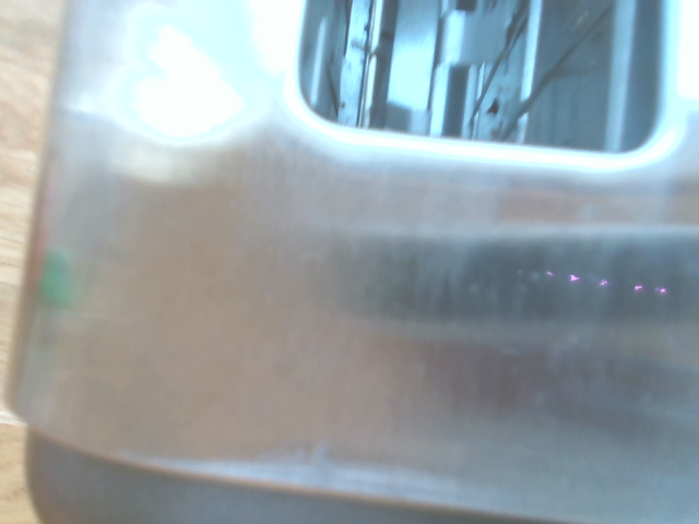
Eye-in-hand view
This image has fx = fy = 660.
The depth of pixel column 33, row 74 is 259 mm.
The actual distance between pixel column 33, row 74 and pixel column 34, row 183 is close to 43 mm.
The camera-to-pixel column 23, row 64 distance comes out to 260 mm.
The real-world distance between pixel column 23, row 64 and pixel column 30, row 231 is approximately 65 mm.
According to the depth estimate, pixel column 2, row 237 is 256 mm from the camera.
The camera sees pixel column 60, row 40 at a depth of 260 mm.
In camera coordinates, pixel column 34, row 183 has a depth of 256 mm.
